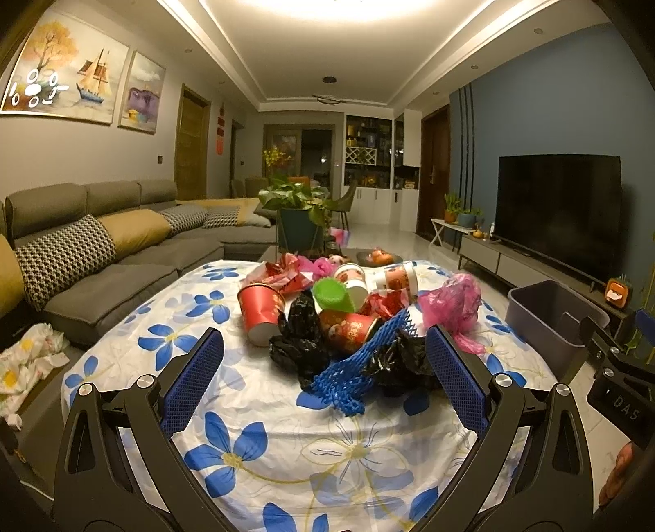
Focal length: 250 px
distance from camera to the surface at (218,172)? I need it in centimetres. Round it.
389 centimetres.
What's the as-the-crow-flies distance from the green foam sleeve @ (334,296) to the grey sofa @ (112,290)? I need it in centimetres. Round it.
99 centimetres.
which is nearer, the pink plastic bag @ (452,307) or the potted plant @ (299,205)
The pink plastic bag.
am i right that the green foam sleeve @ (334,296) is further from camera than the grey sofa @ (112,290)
No.
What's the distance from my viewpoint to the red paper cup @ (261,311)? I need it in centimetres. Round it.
35 centimetres.
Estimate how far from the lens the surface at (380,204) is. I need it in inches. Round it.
204 inches.
